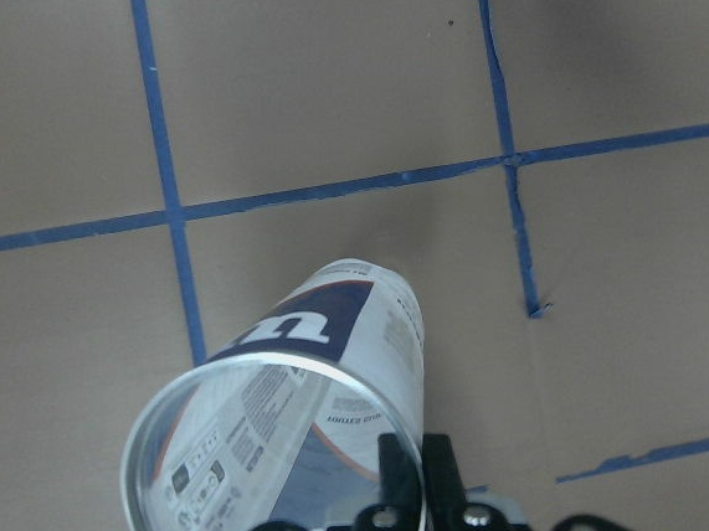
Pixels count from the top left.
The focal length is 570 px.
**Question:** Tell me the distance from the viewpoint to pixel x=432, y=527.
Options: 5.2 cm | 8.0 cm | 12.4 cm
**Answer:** 12.4 cm

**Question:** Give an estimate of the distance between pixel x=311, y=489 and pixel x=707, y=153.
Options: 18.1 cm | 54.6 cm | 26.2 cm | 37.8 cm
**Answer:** 37.8 cm

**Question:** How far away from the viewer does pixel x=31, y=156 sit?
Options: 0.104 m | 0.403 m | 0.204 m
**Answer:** 0.403 m

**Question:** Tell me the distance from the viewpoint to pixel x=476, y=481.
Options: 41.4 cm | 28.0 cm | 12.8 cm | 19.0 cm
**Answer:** 41.4 cm

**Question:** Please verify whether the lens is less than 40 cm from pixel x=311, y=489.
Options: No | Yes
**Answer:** Yes

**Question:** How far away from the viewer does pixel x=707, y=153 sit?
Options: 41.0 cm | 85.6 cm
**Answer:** 41.0 cm

